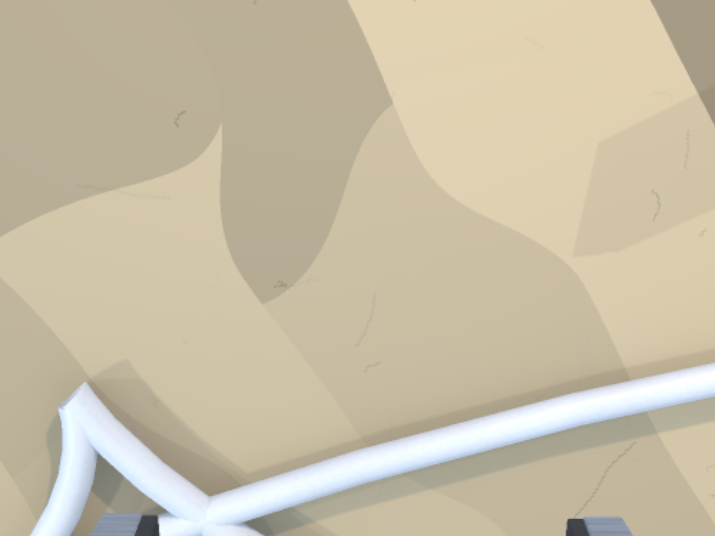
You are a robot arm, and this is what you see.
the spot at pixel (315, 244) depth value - 173 mm
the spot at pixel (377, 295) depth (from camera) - 176 mm
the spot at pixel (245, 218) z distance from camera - 171 mm
